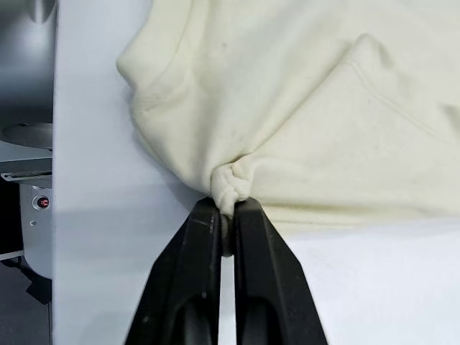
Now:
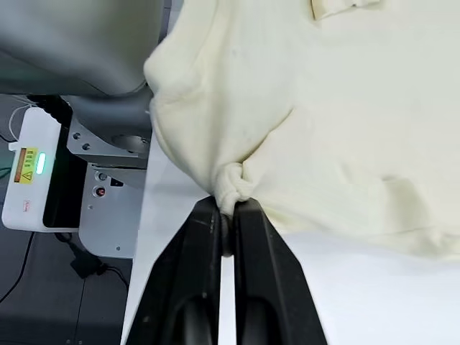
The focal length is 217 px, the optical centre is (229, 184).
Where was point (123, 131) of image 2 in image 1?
[18, 118]
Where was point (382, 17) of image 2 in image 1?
out of view
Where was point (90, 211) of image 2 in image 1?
[34, 228]
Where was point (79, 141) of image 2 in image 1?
out of view
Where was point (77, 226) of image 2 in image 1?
[21, 249]
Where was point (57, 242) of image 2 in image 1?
[5, 269]
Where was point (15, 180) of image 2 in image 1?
out of view
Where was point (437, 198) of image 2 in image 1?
out of view
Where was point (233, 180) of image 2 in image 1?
moved
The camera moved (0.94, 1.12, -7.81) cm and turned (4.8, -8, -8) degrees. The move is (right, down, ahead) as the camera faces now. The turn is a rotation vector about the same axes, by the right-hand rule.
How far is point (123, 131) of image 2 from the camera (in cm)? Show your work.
In image 1: (18, 118)
Lens distortion: small
Without the rotation = (18, 118) rotated by (-4.8, 8, 8) degrees = (82, 121)
Shift in x = 82 − 123 = -41 px
Pixels from centre = 82 − 229 = -147 px
Depth = (focal length × move right − pixels from centre × move ahead) / shift = (217 × 0.94 − (-147) × (-7.81)) / (-41) = (203.98 − 1148.07) / (-41) = -944.09 / (-41) = 23.0 cm
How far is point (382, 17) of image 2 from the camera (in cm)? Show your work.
In image 1: out of view, so can't triangulate
Depth ≈ 17.8 cm
